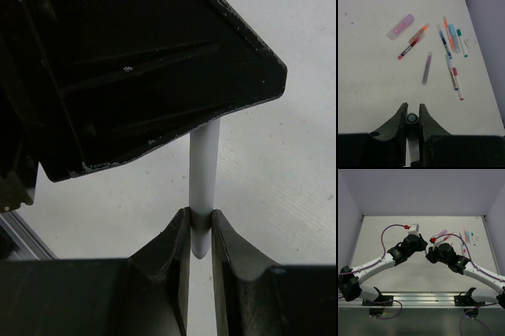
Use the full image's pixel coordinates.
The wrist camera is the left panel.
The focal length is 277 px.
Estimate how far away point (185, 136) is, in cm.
35.4
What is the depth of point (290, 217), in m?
0.30
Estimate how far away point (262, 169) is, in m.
0.32
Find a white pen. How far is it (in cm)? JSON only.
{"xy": [203, 168], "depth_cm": 12.3}
